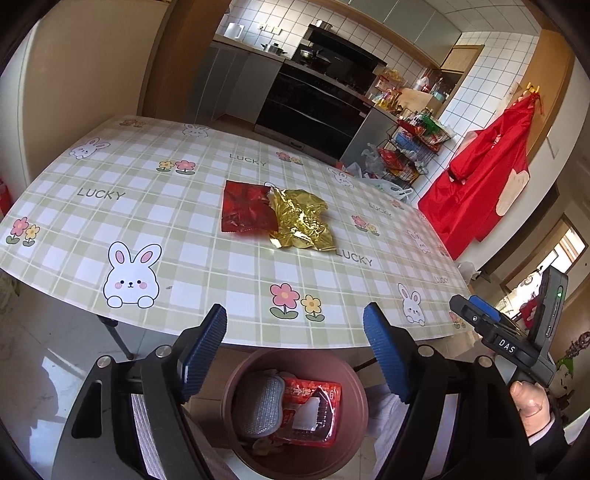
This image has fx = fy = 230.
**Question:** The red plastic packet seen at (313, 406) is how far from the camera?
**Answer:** 37.6 cm.

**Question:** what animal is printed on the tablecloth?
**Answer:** White cartoon rabbits

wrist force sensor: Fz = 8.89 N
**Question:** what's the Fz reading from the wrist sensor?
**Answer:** 8.89 N

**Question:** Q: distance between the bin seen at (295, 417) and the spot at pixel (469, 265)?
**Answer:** 128.2 cm.

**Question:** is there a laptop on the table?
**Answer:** No, there's no laptop on the table.

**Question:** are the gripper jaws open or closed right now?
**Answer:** The gripper jaws are open.

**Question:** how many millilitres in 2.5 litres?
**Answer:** There are 2500 millilitres in 2.5 litres.

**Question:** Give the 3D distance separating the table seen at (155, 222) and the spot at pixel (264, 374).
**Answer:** 35.3 cm.

